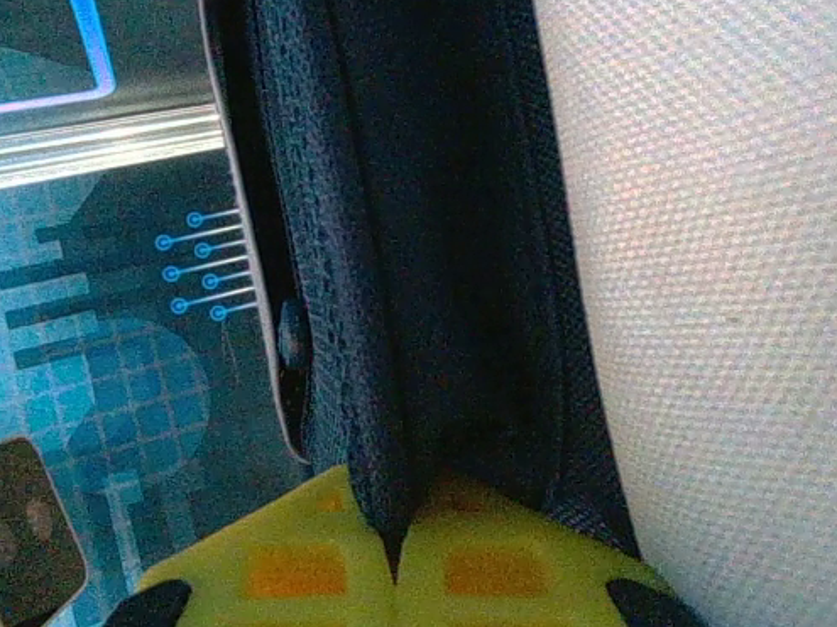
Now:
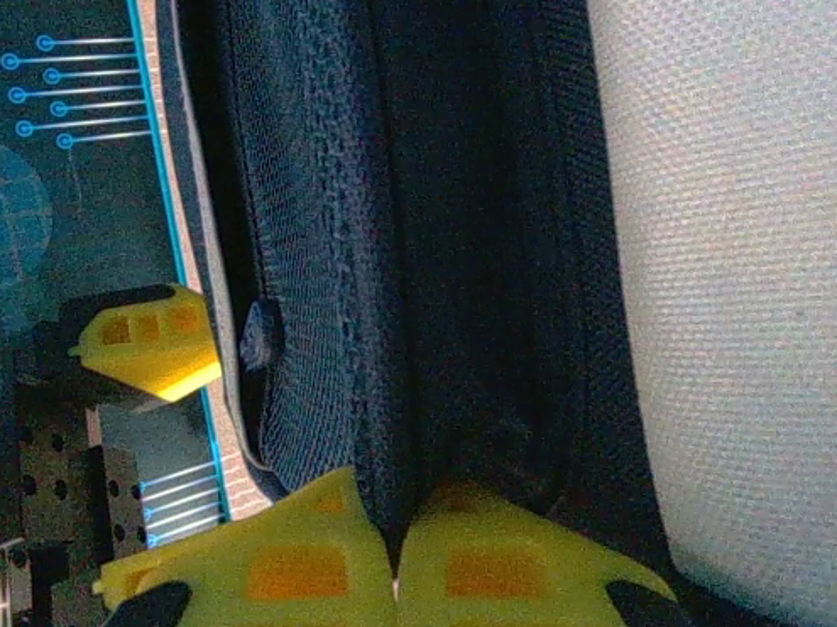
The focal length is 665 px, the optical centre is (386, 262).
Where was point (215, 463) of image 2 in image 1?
out of view
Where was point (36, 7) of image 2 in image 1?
[185, 188]
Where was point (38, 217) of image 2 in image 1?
[195, 395]
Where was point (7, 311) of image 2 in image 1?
[170, 501]
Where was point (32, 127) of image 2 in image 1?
[187, 303]
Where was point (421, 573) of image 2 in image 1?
on the gripper
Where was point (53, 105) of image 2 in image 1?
[204, 279]
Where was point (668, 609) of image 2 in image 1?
on the gripper
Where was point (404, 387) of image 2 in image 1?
moved
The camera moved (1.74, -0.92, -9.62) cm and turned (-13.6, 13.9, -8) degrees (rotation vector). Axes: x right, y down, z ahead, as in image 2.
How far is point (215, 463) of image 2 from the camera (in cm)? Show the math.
Match in image 1: out of view, so can't triangulate
Estimated depth ≈ 87.7 cm
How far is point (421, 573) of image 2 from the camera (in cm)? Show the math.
Match in image 1: it moves with the camera, so can't triangulate
Estimated depth ≈ 6.4 cm
